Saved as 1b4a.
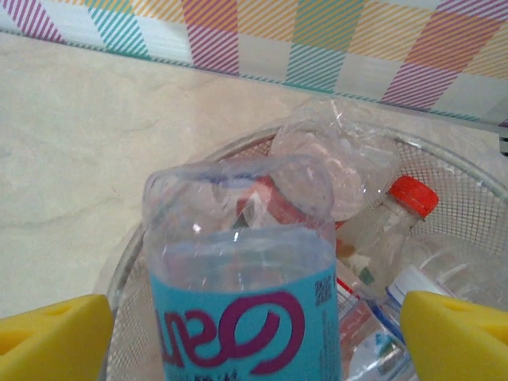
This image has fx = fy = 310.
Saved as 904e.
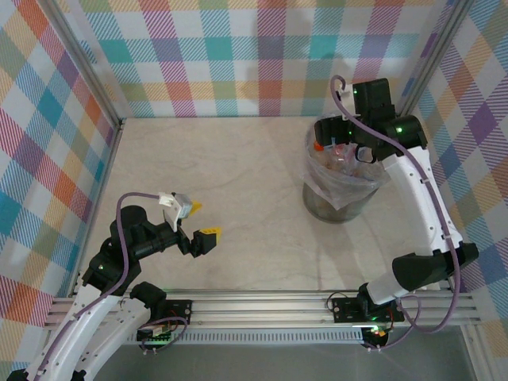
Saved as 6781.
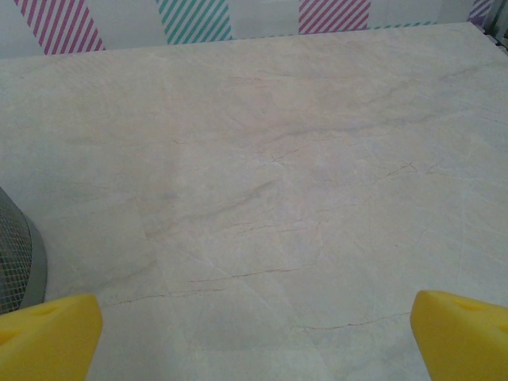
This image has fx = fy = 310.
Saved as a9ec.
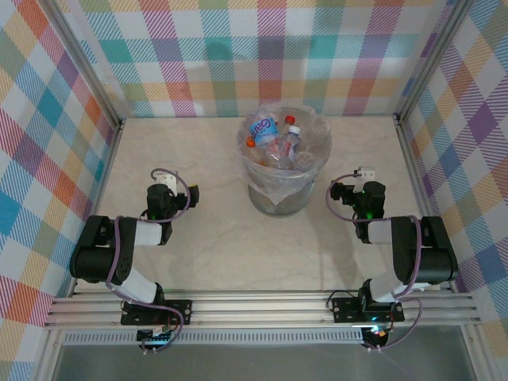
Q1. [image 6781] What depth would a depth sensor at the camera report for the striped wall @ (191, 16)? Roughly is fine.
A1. I'd estimate 39 cm.

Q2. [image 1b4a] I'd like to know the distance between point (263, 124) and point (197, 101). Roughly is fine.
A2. Close to 12 cm.

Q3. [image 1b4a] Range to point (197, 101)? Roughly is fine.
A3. About 54 cm.

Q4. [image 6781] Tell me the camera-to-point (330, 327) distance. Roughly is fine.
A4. Estimated at 16 cm.

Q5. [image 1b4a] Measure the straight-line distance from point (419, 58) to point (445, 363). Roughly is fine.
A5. Around 51 cm, point to point.

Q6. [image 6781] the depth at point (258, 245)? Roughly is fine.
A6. Its depth is about 19 cm.

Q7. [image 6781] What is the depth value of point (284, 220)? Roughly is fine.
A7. It's about 20 cm away.

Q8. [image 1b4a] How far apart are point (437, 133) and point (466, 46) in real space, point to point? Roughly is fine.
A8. It's about 14 cm.

